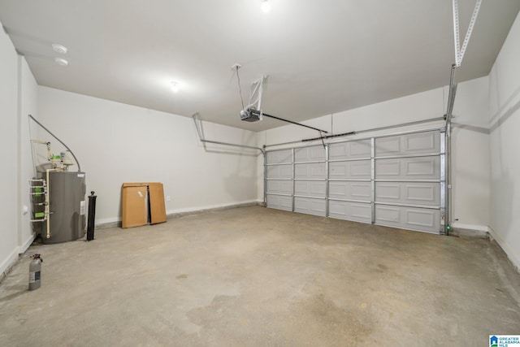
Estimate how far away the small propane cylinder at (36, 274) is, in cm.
185.4
